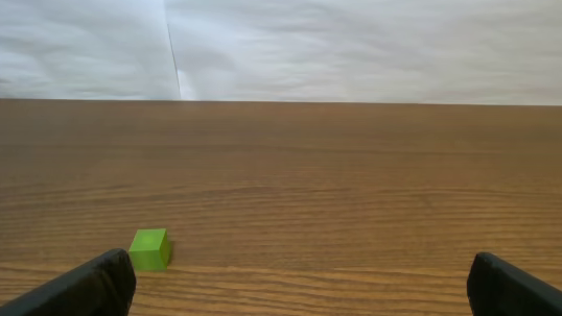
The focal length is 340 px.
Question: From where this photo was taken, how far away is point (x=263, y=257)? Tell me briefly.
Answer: 32.1 centimeters, roughly.

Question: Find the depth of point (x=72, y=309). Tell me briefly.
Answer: 7.6 centimeters from the camera.

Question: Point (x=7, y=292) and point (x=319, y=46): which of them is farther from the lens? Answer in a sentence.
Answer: Point (x=319, y=46) is more distant.

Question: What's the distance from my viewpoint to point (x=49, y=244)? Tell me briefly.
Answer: About 34.5 centimeters from the camera.

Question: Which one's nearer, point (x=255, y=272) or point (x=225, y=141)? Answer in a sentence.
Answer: That's point (x=255, y=272).

